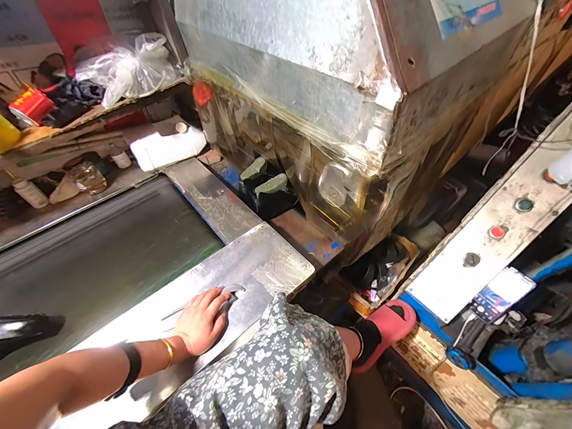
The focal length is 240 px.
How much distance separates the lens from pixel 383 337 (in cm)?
68.8

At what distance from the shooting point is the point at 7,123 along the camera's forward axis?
0.62 metres

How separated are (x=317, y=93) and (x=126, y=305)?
26.42 inches

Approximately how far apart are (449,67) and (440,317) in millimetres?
613

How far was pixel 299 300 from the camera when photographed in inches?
40.10

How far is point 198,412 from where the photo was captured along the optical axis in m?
0.34

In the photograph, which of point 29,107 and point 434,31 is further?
point 29,107

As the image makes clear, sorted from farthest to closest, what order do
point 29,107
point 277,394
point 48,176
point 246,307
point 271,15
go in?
point 48,176
point 29,107
point 246,307
point 271,15
point 277,394

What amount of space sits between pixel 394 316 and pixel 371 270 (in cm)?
33.9

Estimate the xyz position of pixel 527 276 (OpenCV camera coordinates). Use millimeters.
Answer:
(619, 160, 622)

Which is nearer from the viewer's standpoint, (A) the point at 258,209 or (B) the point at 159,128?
(A) the point at 258,209

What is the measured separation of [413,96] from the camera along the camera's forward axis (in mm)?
361

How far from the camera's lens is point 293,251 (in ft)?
2.19

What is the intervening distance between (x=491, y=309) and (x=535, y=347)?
12.7cm

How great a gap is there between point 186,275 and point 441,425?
1173mm

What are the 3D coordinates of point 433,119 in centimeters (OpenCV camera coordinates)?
(28.4, -18.2, 46.6)

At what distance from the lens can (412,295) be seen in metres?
0.71

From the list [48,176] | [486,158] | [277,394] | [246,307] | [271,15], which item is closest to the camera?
[277,394]

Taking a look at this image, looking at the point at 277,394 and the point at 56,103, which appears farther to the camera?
the point at 56,103

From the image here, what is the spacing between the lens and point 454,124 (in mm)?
568

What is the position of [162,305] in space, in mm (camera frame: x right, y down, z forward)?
(-298, 220, 584)

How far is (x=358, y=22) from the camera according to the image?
0.35m

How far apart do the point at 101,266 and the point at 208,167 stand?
0.54 meters
